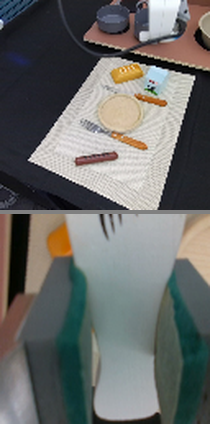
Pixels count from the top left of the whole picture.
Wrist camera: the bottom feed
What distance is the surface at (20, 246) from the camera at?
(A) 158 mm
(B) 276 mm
B

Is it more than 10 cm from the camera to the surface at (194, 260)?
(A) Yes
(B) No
A

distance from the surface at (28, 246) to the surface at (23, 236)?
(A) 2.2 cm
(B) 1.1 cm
B

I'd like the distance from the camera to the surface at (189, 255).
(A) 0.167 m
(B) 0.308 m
B

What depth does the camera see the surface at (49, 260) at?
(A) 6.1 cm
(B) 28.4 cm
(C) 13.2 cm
B

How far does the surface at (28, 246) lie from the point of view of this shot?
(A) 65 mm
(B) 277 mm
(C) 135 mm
B

